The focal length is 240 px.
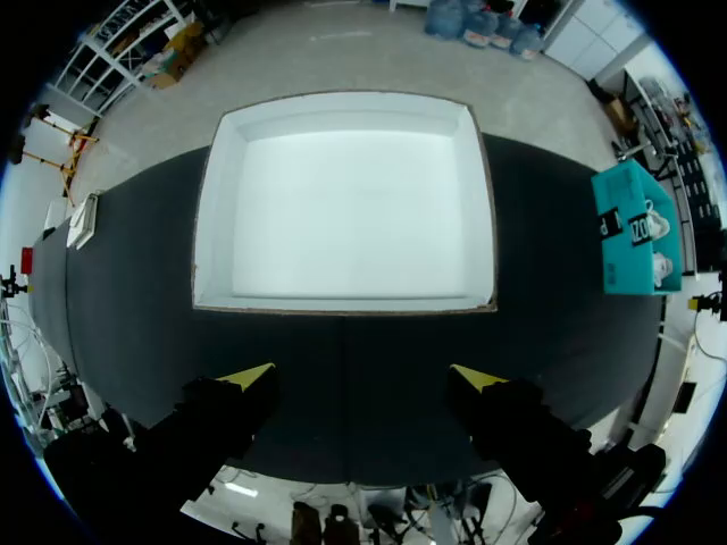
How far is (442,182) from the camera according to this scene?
13.78 inches

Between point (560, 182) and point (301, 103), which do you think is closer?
point (301, 103)

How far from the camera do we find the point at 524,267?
13.74 inches

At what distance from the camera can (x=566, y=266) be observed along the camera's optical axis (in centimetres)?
34.8

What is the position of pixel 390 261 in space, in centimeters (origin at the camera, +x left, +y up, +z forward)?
(-3.8, 2.5, 35.0)

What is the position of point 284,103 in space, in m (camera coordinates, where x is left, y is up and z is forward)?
(0.114, 0.251, 0.264)

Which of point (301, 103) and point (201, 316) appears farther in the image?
point (201, 316)

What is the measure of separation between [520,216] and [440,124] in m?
0.211

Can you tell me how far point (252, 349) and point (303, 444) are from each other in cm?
20.0

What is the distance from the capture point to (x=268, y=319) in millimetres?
351

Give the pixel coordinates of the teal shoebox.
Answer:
(629, 226)

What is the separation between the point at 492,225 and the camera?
0.251 meters

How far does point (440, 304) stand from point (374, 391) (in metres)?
0.178

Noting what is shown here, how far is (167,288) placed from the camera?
35.4 centimetres

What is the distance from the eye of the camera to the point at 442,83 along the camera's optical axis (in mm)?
352

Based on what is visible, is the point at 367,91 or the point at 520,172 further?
the point at 520,172

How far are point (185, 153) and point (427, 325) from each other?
58.7cm

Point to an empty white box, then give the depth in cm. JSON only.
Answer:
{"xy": [217, 226], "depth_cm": 30.4}

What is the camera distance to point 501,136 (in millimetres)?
349
